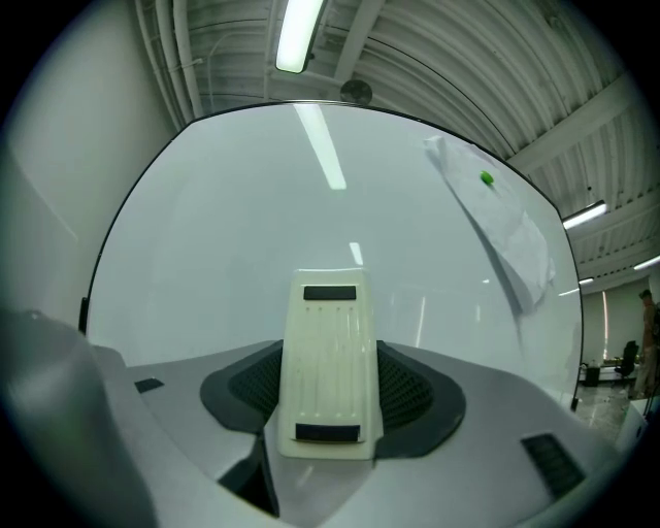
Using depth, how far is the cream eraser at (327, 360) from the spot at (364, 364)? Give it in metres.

0.023 m

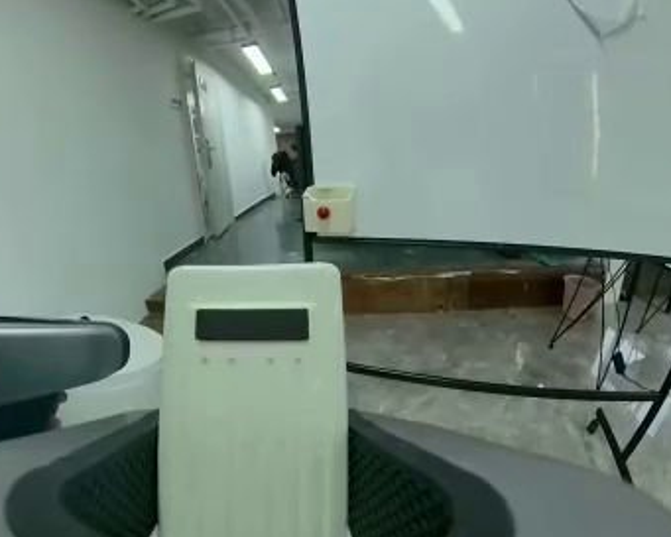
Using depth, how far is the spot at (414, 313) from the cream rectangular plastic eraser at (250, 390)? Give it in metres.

2.199 m

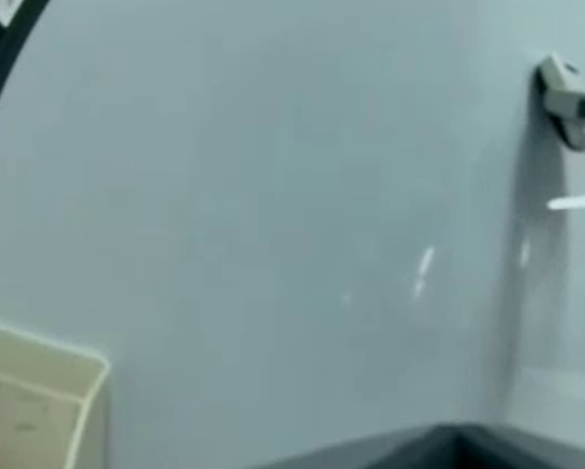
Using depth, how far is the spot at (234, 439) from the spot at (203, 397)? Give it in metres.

0.040 m

